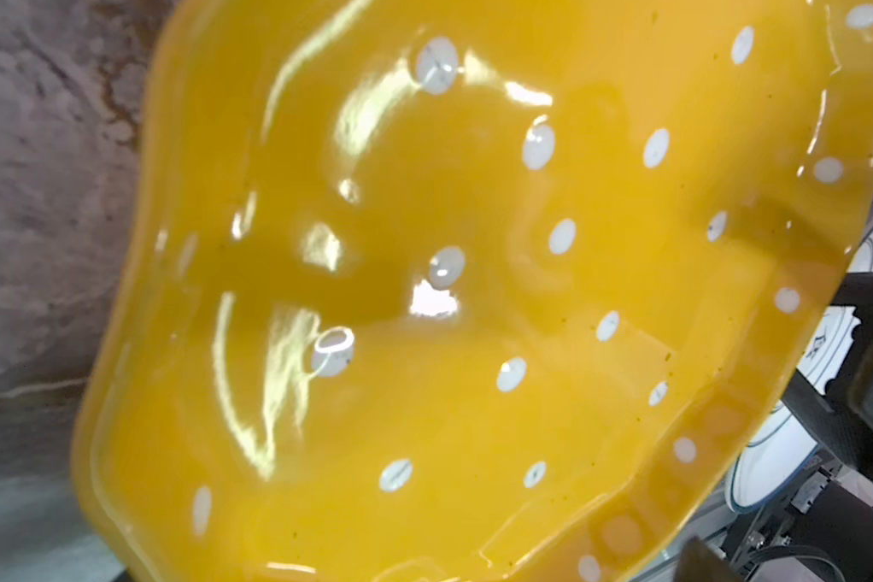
Measured sideways from the fingers, the position of the yellow dotted scalloped plate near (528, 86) is 20 mm to the right.
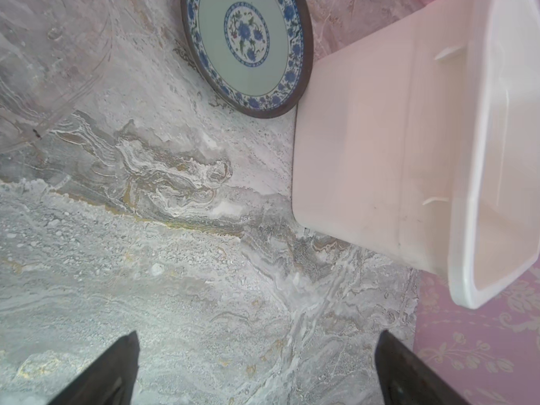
Measured sideways from the fingers, the position of the plastic bin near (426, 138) is 122 mm to the right.
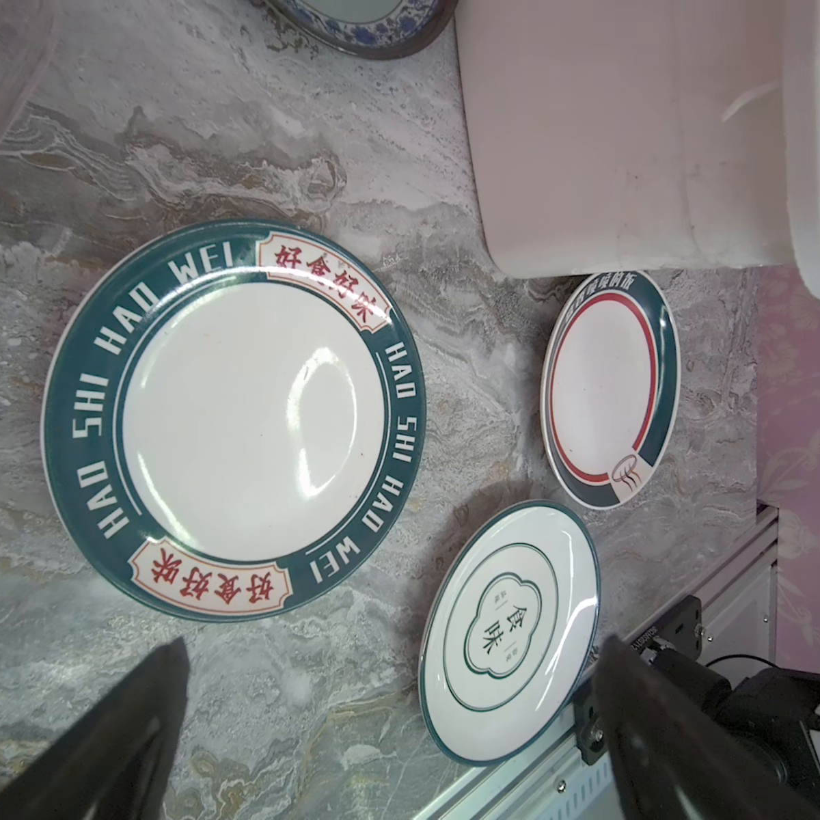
Measured sideways from the fingers, the position of the cream plate near (512, 622) is 95 mm to the right.
